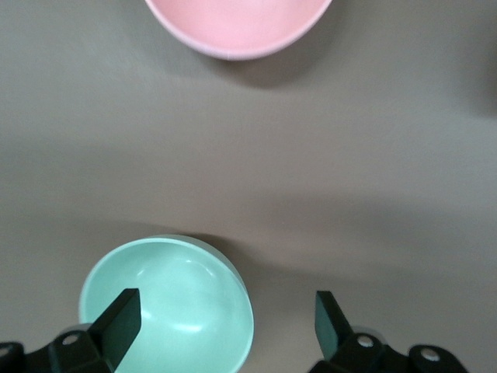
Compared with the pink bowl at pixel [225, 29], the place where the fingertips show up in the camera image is lower.
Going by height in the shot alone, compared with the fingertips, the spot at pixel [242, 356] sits lower.
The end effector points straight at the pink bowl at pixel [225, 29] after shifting 0.7 cm left and 16.9 cm up.
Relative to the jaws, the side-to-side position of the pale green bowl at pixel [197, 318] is 3.8 cm left.
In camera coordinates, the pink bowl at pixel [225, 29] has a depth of 22.1 cm.
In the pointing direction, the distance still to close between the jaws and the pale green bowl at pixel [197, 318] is 10.8 cm.
